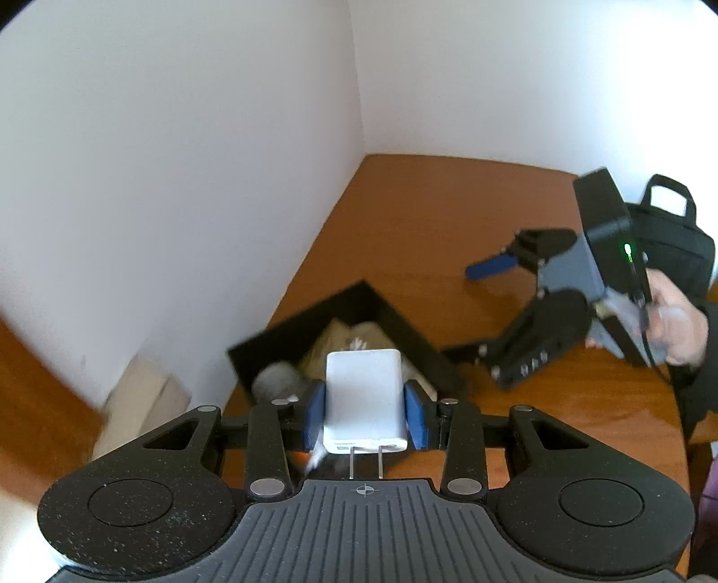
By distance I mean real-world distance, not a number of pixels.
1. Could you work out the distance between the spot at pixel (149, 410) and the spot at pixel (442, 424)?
13 centimetres
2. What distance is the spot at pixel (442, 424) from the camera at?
9 centimetres
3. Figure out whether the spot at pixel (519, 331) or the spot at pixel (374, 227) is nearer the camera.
the spot at pixel (519, 331)
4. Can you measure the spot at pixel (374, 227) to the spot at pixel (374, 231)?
1 centimetre
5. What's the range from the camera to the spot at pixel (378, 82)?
46 centimetres
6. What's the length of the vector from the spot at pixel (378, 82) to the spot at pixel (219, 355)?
48 centimetres
